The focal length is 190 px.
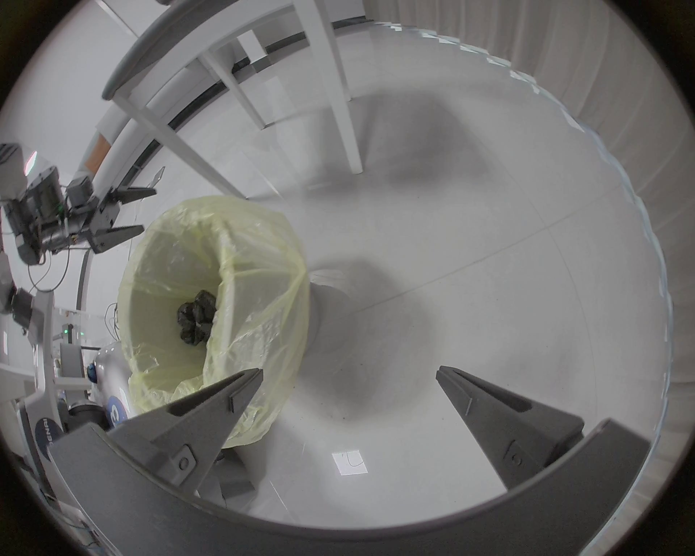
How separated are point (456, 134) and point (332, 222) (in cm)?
40.6

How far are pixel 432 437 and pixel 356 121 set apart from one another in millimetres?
782

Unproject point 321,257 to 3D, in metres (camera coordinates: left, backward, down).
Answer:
(0.052, -0.376, -0.043)

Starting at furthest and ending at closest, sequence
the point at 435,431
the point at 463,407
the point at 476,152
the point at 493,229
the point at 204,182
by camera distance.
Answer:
the point at 204,182, the point at 476,152, the point at 493,229, the point at 435,431, the point at 463,407

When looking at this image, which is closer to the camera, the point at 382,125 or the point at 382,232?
the point at 382,232

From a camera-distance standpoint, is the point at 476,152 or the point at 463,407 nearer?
the point at 463,407

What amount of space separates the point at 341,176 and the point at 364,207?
0.111 m

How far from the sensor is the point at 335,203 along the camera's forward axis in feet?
1.303

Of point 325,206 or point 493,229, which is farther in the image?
point 325,206

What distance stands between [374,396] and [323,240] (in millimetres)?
315

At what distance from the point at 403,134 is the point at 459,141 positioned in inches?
5.78

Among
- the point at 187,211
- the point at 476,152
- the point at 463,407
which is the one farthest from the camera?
the point at 476,152

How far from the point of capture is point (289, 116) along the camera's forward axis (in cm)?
54.0

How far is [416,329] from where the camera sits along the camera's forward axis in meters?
0.304

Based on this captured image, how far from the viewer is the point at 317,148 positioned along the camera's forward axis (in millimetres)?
455

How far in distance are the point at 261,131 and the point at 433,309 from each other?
2.662ft

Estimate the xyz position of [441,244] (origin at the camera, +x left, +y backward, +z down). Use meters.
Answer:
(-0.177, -0.324, -0.064)

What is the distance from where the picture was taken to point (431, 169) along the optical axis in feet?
1.189

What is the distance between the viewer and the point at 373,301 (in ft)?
1.091

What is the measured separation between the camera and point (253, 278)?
4.78 inches

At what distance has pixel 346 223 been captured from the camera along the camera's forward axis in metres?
0.379

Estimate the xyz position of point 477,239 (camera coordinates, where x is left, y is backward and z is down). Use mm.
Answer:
(-248, -309, -74)

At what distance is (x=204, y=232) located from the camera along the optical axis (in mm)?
156
